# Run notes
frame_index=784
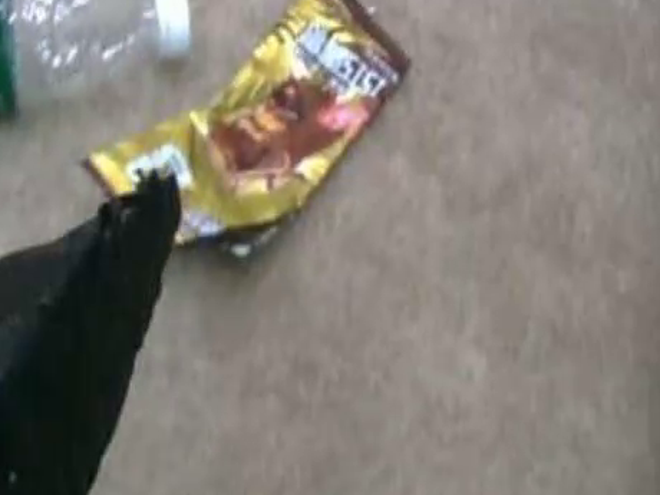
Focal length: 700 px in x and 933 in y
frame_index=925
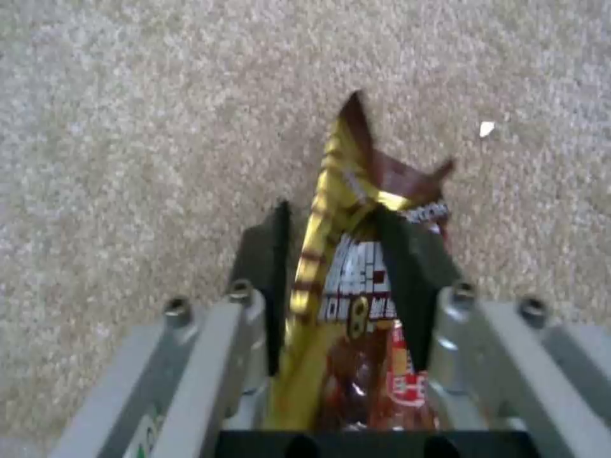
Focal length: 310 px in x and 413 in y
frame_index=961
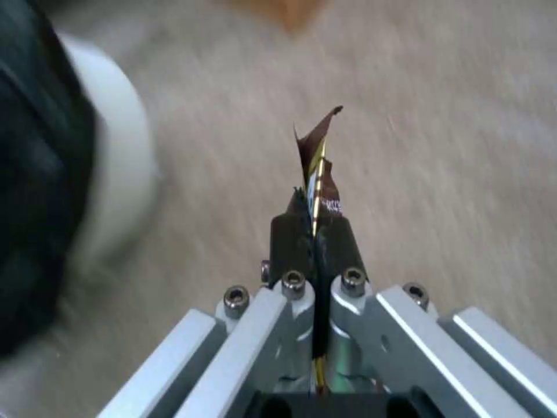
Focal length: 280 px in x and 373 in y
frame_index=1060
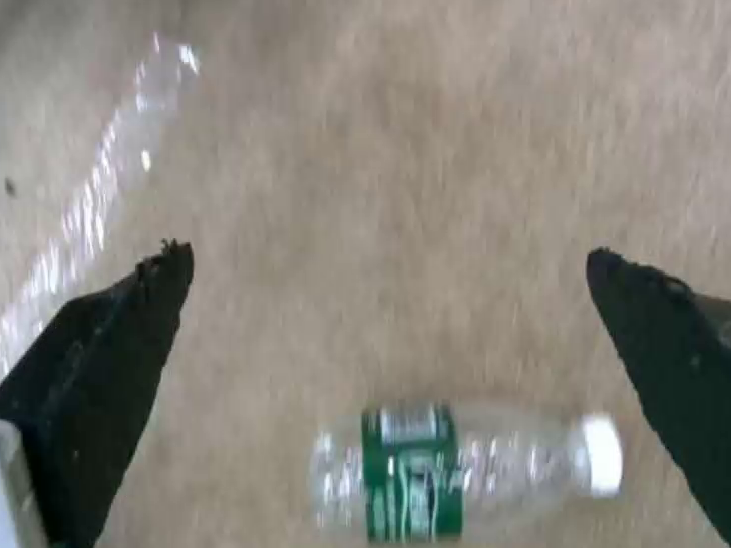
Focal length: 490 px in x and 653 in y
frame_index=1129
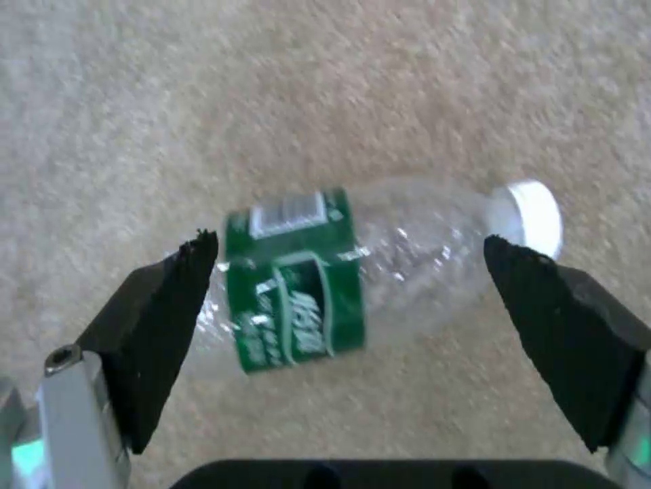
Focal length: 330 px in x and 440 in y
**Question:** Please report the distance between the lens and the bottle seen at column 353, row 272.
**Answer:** The depth is 5.1 in.

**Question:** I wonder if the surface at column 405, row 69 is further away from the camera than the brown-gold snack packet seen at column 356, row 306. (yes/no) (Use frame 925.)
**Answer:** yes

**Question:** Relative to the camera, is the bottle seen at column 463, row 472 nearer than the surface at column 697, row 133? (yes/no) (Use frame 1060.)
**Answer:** yes

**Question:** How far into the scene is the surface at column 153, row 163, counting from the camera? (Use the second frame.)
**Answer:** The surface at column 153, row 163 sits about 4.9 in away.

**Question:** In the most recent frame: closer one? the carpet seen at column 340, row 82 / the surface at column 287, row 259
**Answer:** The surface at column 287, row 259 is closer to the camera.

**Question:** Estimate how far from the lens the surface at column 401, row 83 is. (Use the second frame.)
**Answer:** Approximately 5.2 in.

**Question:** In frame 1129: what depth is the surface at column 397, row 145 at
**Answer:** Maybe 7.1 in.

